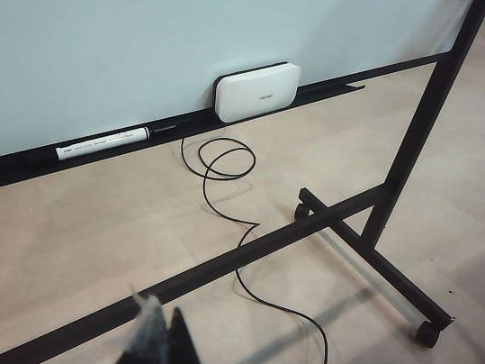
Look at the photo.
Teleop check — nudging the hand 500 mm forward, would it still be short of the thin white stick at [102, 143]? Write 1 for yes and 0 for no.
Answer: 0
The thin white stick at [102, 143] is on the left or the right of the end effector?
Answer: left
